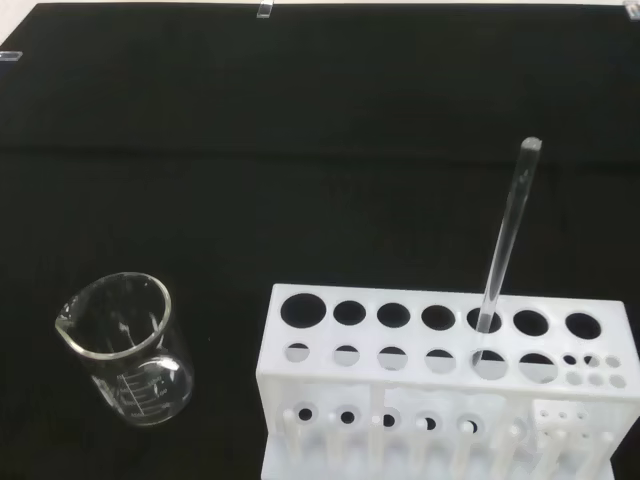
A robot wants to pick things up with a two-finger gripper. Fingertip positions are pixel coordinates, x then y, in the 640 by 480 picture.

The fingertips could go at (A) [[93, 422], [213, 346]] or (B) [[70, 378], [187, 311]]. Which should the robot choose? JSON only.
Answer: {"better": "B", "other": "slips"}

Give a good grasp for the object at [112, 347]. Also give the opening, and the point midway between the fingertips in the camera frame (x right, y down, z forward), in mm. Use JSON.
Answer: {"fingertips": [[60, 371], [188, 307]], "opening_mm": 90, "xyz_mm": [-132, 66, 415]}

